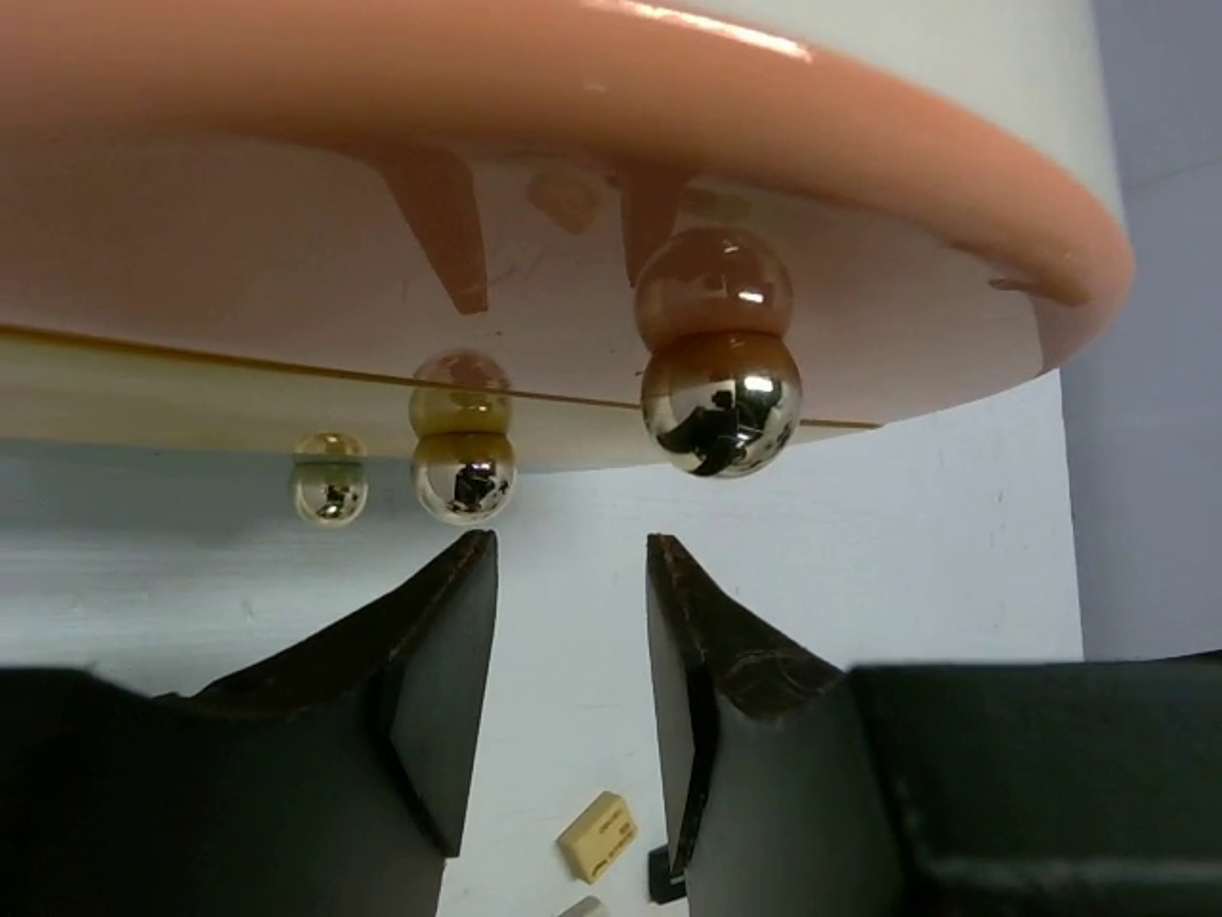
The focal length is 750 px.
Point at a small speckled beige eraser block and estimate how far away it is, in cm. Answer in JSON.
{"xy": [600, 835], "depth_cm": 32.8}
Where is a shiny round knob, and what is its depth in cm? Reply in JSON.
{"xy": [718, 392], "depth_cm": 9.7}
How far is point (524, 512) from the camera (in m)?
0.33
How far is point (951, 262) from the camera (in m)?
0.08
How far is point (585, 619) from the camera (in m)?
0.35
